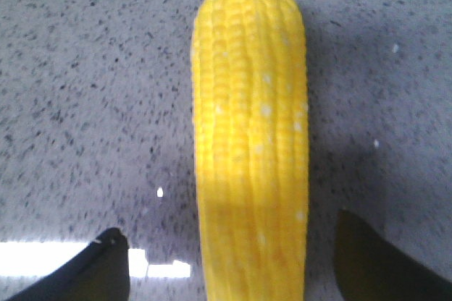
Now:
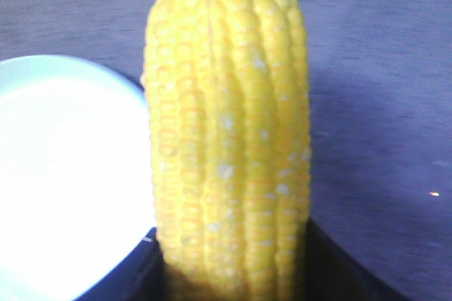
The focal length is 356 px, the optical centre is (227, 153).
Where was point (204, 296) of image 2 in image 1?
moved
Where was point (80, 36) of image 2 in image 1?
out of view
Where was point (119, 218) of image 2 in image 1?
out of view
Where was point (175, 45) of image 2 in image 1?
moved
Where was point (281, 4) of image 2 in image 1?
moved
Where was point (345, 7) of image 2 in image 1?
out of view
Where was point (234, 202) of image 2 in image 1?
moved
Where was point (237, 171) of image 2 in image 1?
moved
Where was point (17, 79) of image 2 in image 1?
out of view
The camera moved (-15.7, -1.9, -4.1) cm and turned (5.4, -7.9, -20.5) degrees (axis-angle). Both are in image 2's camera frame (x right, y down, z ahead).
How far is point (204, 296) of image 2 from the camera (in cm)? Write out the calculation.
Match in image 1: it moved, so can't triangulate
Depth ≈ 8.7 cm
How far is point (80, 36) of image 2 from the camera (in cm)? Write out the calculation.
Match in image 1: out of view, so can't triangulate
Depth ≈ 25.7 cm
